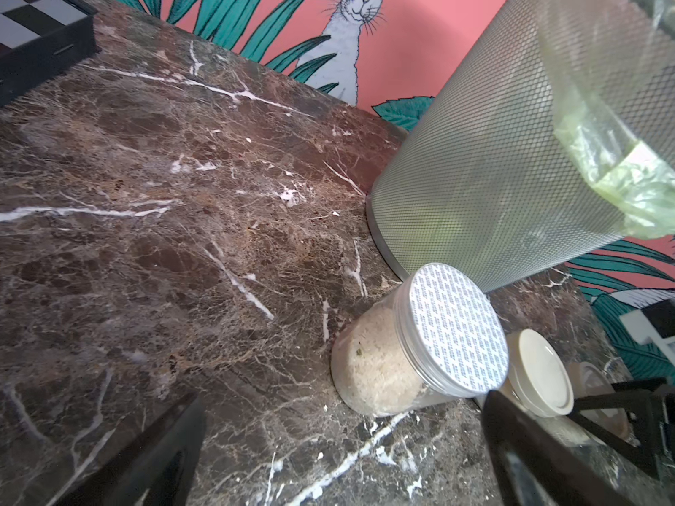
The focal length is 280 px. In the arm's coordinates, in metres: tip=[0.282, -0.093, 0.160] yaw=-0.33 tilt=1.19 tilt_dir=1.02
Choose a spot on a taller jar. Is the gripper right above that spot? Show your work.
Taller jar: at (425, 346)
Going straight down, the gripper lands at: (236, 445)
Gap right in the image ≈ 0.070 m
Gap up in the image ≈ 0.039 m
Image right, in the arm's axes = (cos(yaw), sin(yaw)) = (cos(-0.33), sin(-0.33)) = (0.946, -0.324)
Image up, in the arm's axes = (-sin(yaw), cos(yaw)) = (0.324, 0.946)
Move = gap right * image right + gap up * image up = 0.070 * (0.946, -0.324) + 0.039 * (0.324, 0.946) = (0.079, 0.014) m
Target = tip + move = (0.282, -0.093) + (0.079, 0.014) = (0.361, -0.079) m
Distance to move = sqrt(0.079^2 + 0.014^2) = 0.080 m
Lined up (within 0.02 m)? 0.080 >= 0.02, so no
